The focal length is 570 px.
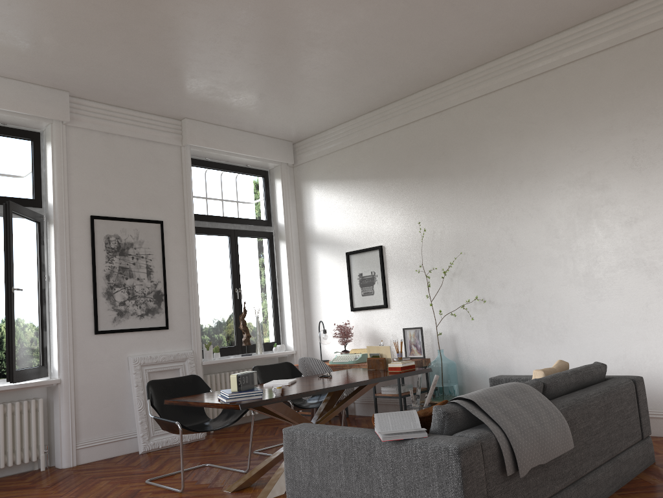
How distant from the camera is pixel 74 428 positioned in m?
5.98

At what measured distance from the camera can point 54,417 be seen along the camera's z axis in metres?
6.00

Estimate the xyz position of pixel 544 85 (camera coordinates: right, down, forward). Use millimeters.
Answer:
(2226, -1836, 5989)

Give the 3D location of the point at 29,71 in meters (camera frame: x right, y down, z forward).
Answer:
(-3.04, -1.91, 5.77)

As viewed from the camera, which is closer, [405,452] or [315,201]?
[405,452]

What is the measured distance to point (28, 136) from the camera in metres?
6.31

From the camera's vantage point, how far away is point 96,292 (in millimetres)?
6325

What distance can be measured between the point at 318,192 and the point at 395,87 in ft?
6.71

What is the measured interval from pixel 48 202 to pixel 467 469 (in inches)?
214

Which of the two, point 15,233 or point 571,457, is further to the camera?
point 15,233

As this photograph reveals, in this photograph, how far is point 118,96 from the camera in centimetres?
654

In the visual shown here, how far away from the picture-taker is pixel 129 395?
21.2 ft

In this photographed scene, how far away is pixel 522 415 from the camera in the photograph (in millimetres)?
3077

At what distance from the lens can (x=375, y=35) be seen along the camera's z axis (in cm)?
563

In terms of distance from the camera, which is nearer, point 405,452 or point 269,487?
point 405,452

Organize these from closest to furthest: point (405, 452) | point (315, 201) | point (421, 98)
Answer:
point (405, 452), point (421, 98), point (315, 201)

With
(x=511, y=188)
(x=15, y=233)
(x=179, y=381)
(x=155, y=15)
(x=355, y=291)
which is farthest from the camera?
(x=355, y=291)

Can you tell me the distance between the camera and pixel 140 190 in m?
6.89

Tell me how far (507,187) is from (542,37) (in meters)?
1.56

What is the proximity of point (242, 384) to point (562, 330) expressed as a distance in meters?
3.43

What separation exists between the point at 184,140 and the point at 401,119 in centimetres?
277

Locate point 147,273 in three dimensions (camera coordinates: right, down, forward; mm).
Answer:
(-2177, 139, 6807)

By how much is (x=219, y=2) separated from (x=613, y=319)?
4.58 m
